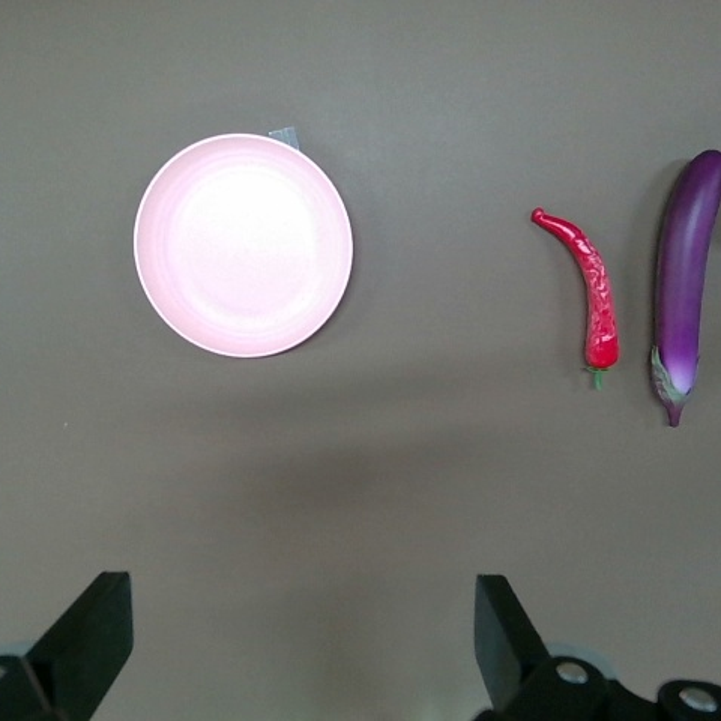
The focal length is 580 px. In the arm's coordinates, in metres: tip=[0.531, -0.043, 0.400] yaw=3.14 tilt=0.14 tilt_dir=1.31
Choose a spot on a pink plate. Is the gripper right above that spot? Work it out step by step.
Pink plate: pixel (242, 229)
Where the gripper would land: (346, 338)
Offset right in the image ≈ -0.093 m
Offset up in the image ≈ 0.105 m
Image right, in the arm's axes = (cos(yaw), sin(yaw)) = (cos(3.14), sin(3.14)) = (-1.000, 0.002)
Image up, in the arm's axes = (-sin(yaw), cos(yaw)) = (-0.002, -1.000)
Move = offset right * image right + offset up * image up = -0.093 * (-1.000, 0.002) + 0.105 * (-0.002, -1.000) = (0.093, -0.105) m
New position = tip + move = (0.531, -0.043) + (0.093, -0.105) = (0.624, -0.148) m
Length of the move = sqrt(0.093^2 + (-0.105)^2) = 0.140 m
Lined up (within 0.02 m)? 0.140 >= 0.02, so no
